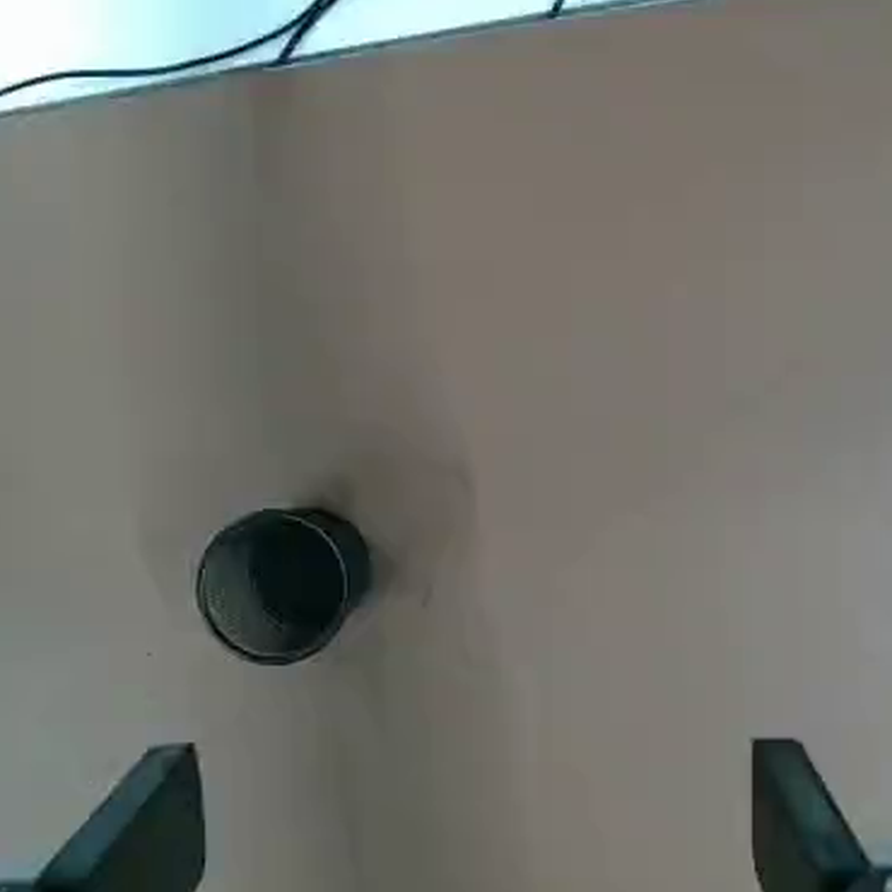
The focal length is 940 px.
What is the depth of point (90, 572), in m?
0.64
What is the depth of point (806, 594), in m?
0.64
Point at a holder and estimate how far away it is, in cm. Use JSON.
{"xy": [280, 587], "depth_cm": 61.0}
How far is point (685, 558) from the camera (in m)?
0.64
